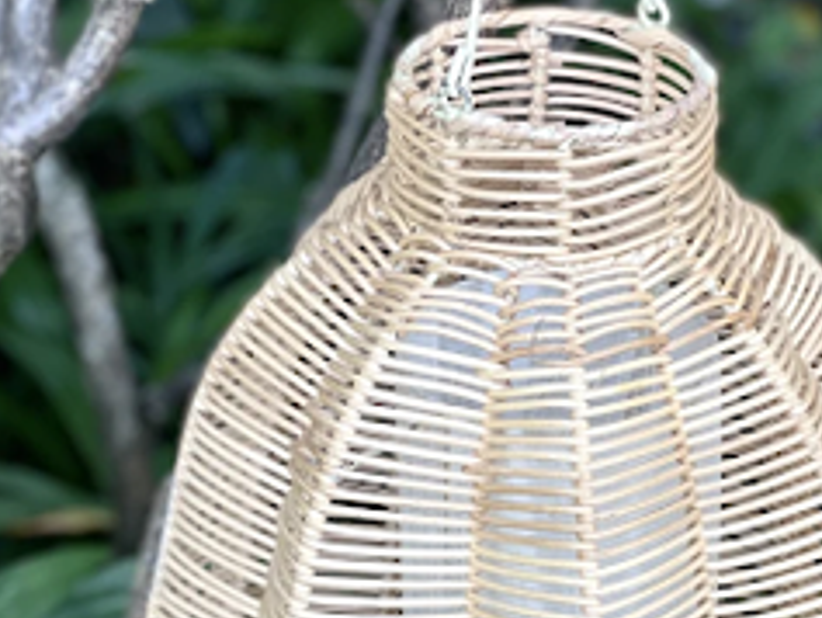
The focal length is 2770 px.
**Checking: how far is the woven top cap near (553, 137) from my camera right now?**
92.8 centimetres

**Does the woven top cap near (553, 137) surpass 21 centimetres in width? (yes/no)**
no

